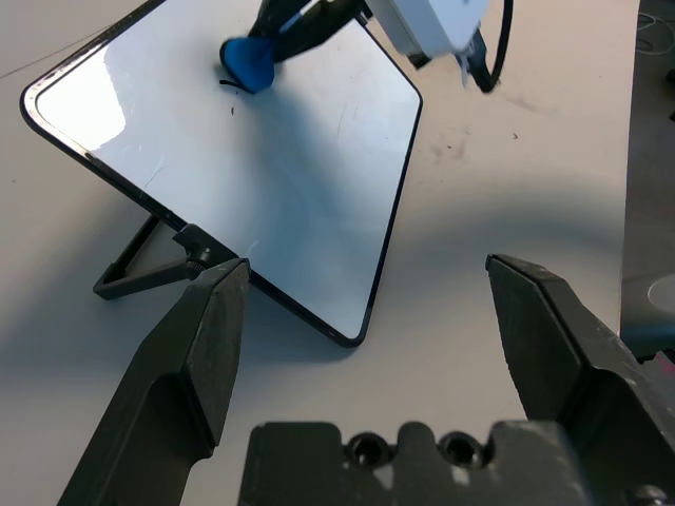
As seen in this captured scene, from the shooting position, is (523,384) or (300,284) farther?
(300,284)

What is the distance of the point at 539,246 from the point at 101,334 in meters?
0.295

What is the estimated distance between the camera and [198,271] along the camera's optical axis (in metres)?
0.195

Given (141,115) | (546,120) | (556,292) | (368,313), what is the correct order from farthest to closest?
(546,120), (368,313), (141,115), (556,292)

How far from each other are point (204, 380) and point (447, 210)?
0.889ft

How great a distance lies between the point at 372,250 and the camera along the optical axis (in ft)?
0.930

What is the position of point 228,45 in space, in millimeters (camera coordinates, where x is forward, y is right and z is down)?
(242, -64, -122)

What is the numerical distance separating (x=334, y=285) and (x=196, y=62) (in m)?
0.149

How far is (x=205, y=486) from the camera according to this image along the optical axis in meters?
0.193

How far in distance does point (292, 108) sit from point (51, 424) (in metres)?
0.225

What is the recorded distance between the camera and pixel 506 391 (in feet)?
0.766

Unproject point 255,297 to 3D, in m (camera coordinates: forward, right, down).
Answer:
(0.262, -0.052, 0.027)

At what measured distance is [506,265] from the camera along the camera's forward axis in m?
0.108

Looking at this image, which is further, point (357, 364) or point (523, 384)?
point (357, 364)

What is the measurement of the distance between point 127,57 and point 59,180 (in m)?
0.155

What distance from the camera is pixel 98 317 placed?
243 millimetres

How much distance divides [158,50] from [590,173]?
1.139ft

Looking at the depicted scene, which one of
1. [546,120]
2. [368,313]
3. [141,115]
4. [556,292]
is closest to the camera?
[556,292]

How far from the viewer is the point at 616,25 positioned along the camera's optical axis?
54.5cm

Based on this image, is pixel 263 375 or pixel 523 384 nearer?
pixel 523 384

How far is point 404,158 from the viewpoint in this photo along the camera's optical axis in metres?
0.352

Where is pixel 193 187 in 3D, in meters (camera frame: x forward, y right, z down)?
(0.206, -0.072, -0.033)

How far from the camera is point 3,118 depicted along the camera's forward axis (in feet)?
1.153
